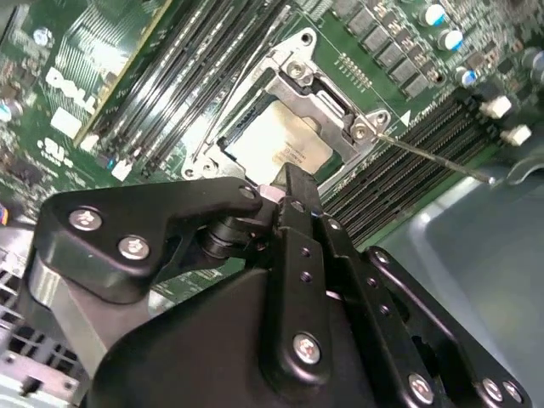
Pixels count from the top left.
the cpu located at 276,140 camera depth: 177 millimetres
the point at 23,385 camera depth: 165 millimetres
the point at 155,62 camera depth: 162 millimetres
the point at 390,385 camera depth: 66 millimetres
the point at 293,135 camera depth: 175 millimetres
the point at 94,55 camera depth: 163 millimetres
